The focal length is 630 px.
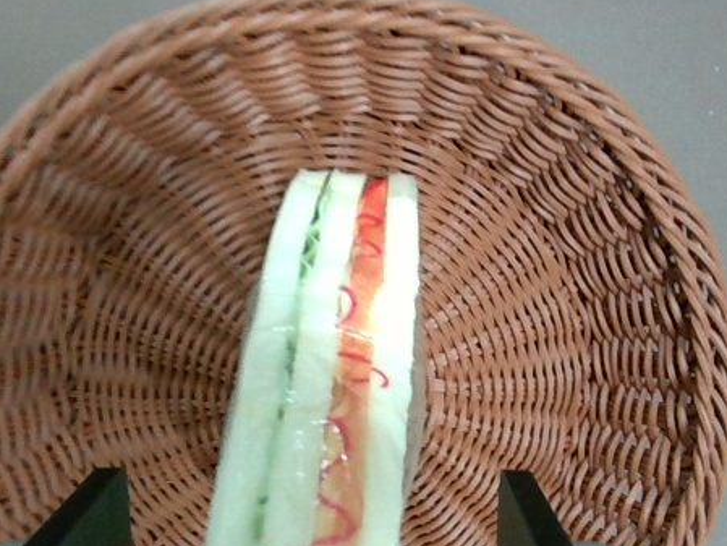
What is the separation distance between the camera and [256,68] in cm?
22.2

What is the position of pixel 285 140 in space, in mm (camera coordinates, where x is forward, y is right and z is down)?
(250, -31, -53)

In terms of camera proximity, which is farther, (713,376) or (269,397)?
(713,376)

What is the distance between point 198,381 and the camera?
0.841ft

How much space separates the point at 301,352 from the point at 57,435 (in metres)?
0.131

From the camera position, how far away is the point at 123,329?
251 millimetres

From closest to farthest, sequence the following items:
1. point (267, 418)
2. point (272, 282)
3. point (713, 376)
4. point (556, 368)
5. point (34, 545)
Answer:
1. point (34, 545)
2. point (267, 418)
3. point (272, 282)
4. point (713, 376)
5. point (556, 368)

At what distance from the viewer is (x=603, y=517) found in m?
0.255

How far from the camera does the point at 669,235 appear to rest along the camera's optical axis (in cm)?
22.0

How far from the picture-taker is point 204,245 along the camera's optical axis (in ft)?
0.827

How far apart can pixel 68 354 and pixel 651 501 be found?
238mm

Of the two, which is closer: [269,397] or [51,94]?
[269,397]

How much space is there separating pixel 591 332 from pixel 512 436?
5.6 centimetres

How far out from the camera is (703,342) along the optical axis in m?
0.224

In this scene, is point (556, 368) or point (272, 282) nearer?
point (272, 282)

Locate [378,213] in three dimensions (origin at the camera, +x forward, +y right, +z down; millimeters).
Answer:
(220, 5, -21)

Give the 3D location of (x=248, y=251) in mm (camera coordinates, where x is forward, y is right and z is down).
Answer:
(251, -46, -8)

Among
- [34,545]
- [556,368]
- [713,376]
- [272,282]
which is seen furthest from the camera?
[556,368]

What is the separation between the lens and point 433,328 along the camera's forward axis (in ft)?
0.845

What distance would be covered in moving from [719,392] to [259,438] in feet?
0.561

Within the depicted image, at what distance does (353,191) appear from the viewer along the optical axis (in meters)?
0.226

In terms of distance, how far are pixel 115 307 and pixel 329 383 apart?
11.7 cm

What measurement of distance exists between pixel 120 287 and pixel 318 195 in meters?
0.091
